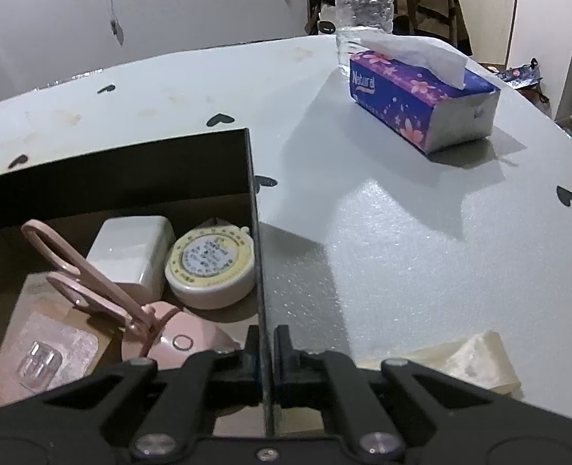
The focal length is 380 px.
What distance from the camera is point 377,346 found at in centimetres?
17.8

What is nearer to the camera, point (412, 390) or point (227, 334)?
point (412, 390)

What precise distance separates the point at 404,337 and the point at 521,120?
305mm

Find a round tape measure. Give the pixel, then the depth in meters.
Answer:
[208,268], 0.195 meters

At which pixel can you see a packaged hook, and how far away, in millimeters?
(42, 359), 156 millimeters

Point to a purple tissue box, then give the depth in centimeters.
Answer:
(421, 98), 26.7 centimeters

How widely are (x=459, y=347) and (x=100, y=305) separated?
0.18 m

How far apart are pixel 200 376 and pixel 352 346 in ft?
0.37

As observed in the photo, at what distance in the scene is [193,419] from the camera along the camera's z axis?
0.06 metres

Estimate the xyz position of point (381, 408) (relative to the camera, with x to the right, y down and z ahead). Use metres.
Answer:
(0.018, 0.033, 0.064)

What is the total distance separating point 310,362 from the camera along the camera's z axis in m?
0.10

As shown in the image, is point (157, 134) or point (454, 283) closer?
point (454, 283)

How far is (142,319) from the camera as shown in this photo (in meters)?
0.16

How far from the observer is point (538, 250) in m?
0.21

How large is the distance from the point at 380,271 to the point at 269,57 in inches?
14.78

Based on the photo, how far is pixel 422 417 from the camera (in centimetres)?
6.1

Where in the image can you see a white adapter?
[130, 253]

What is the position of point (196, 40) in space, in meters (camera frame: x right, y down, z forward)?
(-0.262, -0.575, 1.020)

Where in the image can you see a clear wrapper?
(467,361)

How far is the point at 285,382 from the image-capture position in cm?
8.8

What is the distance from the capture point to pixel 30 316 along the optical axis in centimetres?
17.6

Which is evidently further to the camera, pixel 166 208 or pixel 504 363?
pixel 166 208
